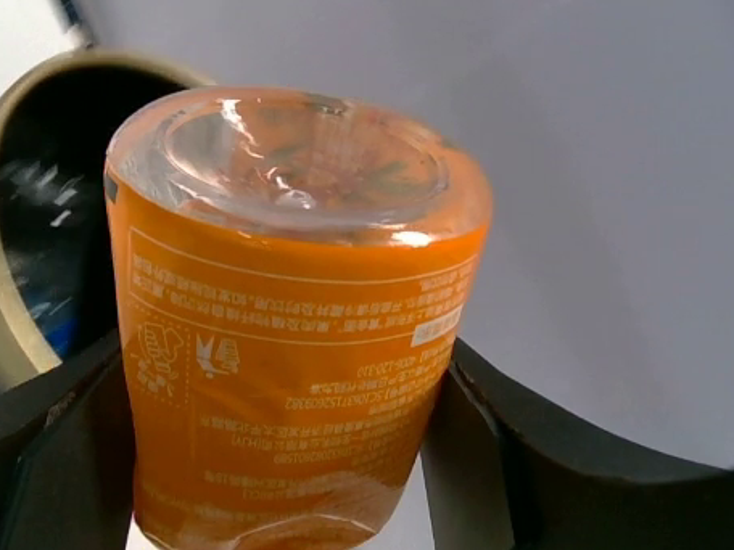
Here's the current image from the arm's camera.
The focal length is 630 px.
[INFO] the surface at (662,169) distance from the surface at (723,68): 0.076 meters
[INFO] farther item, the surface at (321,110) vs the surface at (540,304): The surface at (540,304)
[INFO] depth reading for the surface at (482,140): 0.522 meters
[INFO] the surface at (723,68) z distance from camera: 0.441 meters
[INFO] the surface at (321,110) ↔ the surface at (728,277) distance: 0.449 meters
